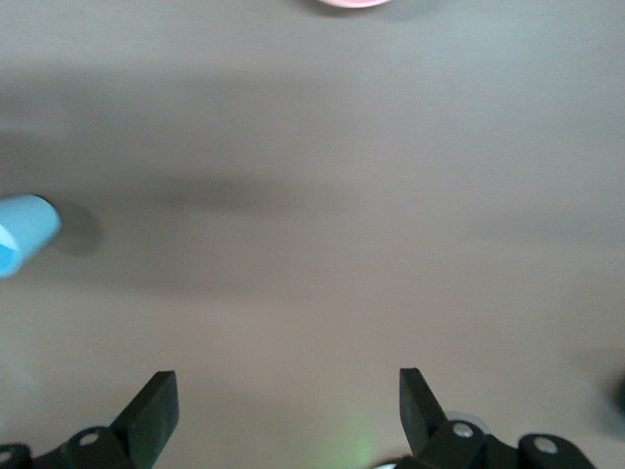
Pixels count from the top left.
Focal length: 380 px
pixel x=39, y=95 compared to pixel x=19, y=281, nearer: pixel x=39, y=95
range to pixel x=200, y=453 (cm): 67.4
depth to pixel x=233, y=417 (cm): 62.7
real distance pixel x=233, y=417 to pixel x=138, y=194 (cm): 39.8
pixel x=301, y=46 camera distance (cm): 38.0
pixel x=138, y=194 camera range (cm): 46.3
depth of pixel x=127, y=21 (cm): 38.1
